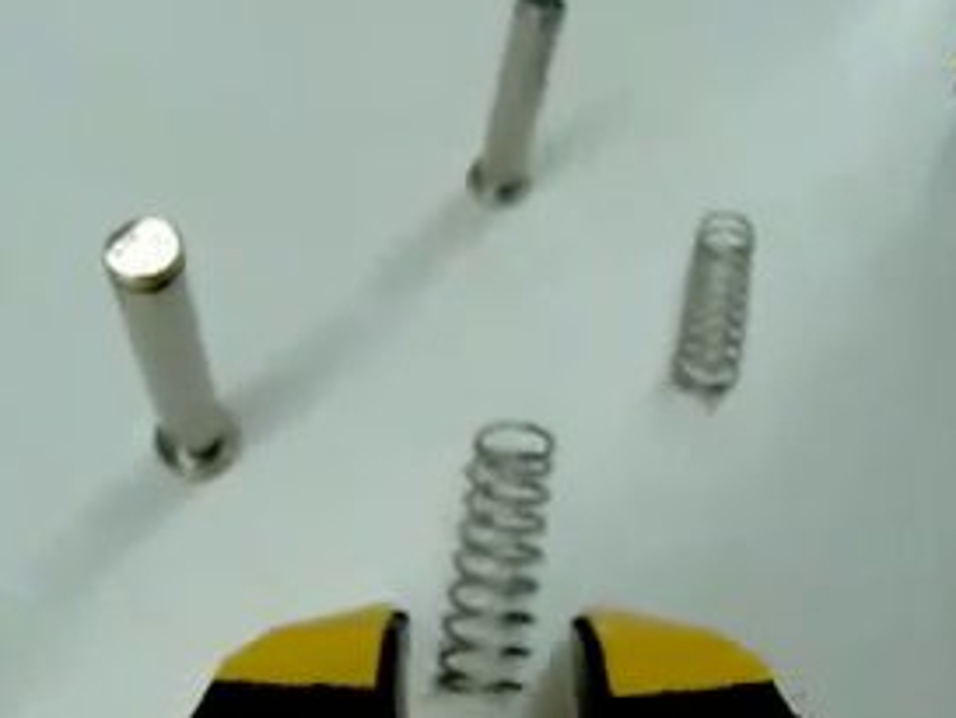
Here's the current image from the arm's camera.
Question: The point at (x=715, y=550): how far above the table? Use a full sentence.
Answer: Relative to the table, the height of the point at (x=715, y=550) is 0.0 cm.

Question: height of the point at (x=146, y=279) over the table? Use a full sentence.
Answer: Relative to the table, the height of the point at (x=146, y=279) is 5.6 cm.

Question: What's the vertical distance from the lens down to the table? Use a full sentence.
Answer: The lens's height over the table is 13.3 cm.

